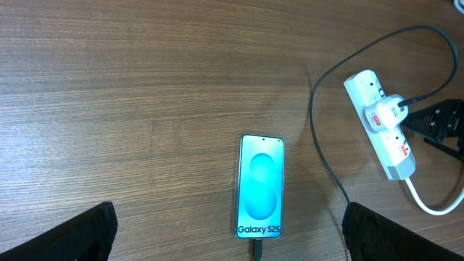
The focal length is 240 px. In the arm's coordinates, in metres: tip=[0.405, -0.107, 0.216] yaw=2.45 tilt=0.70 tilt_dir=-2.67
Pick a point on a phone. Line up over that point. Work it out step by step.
Phone: at (259, 201)
Where the gripper would land: (176, 184)
Offset right in the image ≈ 0.117 m
Offset up in the image ≈ -0.024 m
Image right, in the arm's axes = (cos(yaw), sin(yaw)) = (cos(2.45), sin(2.45)) = (-0.770, 0.638)
Image up, in the arm's axes = (-sin(yaw), cos(yaw)) = (-0.638, -0.770)
Move = offset right * image right + offset up * image up = 0.117 * (-0.770, 0.638) + (-0.024) * (-0.638, -0.770) = (-0.075, 0.093) m
Goal = tip + move = (0.405, -0.107) + (-0.075, 0.093) = (0.330, -0.014) m
Distance to move = sqrt((-0.075)^2 + 0.093^2) = 0.119 m
Lined up to begin with (within 0.02 m)? 0.119 >= 0.02, so no
